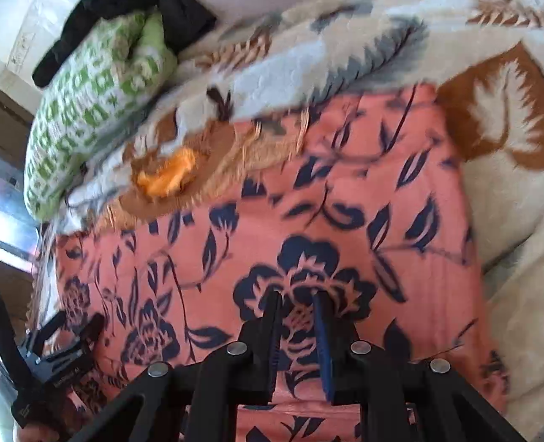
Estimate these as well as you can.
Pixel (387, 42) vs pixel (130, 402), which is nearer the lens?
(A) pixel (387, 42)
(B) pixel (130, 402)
(B) pixel (130, 402)

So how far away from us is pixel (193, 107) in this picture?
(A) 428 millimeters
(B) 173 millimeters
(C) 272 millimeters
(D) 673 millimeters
(C) 272 millimeters

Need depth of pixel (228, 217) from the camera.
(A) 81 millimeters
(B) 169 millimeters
(B) 169 millimeters

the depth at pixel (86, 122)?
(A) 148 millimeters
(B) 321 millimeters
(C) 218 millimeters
(B) 321 millimeters

